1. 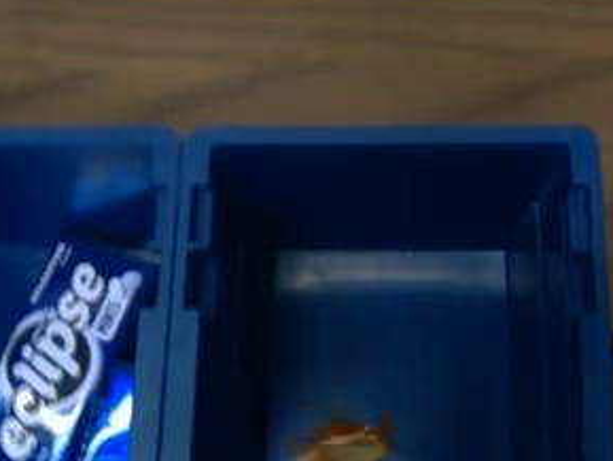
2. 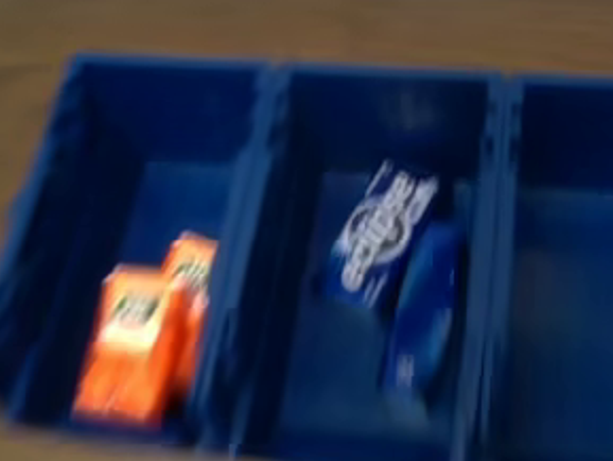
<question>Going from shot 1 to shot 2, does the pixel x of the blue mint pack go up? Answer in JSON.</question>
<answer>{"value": "yes"}</answer>
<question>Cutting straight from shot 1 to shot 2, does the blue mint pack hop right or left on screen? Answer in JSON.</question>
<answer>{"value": "right"}</answer>
